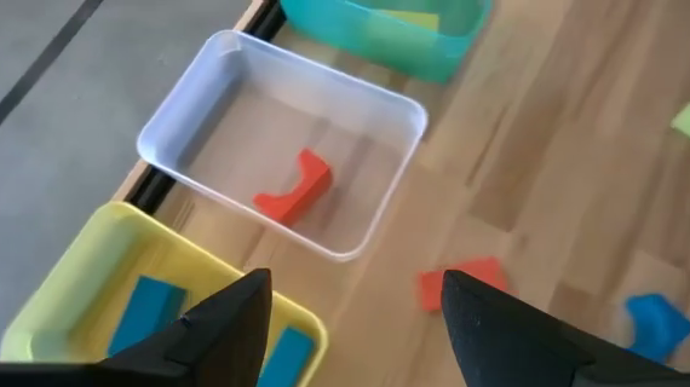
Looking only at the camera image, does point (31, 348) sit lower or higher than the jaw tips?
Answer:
lower
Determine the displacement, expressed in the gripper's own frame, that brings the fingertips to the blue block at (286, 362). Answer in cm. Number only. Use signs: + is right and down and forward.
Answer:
-4.1, 13.2, 12.9
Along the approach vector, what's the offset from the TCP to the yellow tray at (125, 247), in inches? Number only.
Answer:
7.5
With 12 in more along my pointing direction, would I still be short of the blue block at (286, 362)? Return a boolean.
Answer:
false
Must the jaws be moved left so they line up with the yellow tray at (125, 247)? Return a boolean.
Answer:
true
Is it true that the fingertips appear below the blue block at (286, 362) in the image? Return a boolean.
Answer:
false
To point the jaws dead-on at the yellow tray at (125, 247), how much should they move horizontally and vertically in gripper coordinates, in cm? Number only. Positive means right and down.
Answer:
-17.4, 7.1
